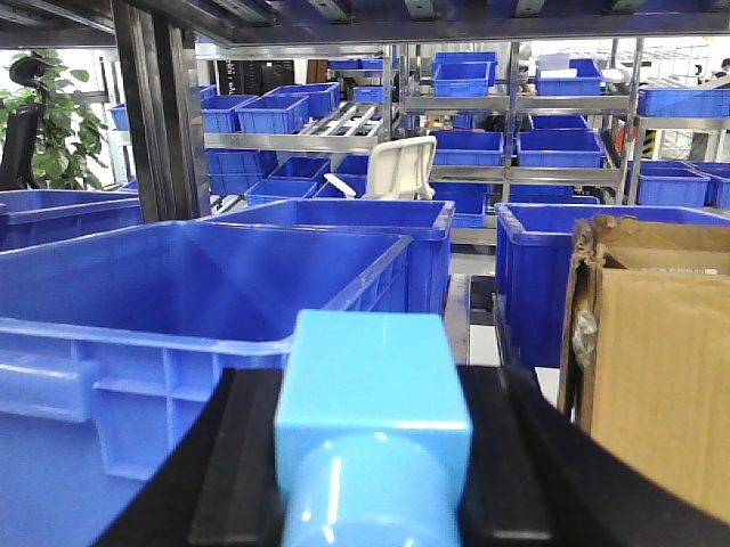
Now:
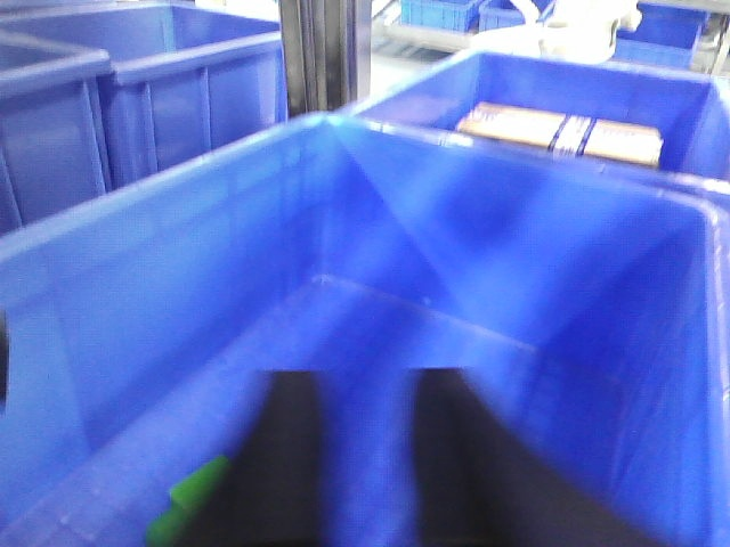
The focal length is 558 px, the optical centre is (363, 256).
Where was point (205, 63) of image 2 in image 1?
[79, 212]
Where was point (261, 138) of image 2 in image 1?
[129, 228]
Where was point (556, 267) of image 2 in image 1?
[337, 293]
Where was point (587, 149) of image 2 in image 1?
hidden
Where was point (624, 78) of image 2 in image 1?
[391, 206]
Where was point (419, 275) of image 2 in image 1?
[253, 322]
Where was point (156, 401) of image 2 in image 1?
hidden
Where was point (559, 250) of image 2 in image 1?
[336, 280]
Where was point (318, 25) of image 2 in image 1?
[167, 183]
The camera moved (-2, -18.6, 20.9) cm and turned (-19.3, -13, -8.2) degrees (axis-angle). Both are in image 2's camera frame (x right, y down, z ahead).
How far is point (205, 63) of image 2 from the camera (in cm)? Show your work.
In image 1: (79, 212)
Lens distortion: small
Without the rotation = (79, 212) rotated by (19.3, 13, 8.2) degrees = (228, -11)
Shift in y = -11 - 63 = -74 px
Pixels from centre = -11 - 256 = -267 px
Depth = (focal length * move down - pixels from centre * move ahead) / shift = (558 * (-18.6) - (-267) * 20.9) / (-74) = (-10378.8 - (-5580.3)) / (-74) = -4798.5 / (-74) = 64.8 cm
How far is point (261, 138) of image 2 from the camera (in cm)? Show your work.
In image 1: (129, 228)
Lens distortion: small
Without the rotation = (129, 228) rotated by (19.3, 13, 8.2) degrees = (275, 11)
Shift in y = 11 - 138 = -127 px
Pixels from centre = 11 - 256 = -245 px
Depth = (focal length * move down - pixels from centre * move ahead) / shift = (558 * (-18.6) - (-245) * 20.9) / (-127) = (-10378.8 - (-5120.5)) / (-127) = -5258.3 / (-127) = 41.4 cm
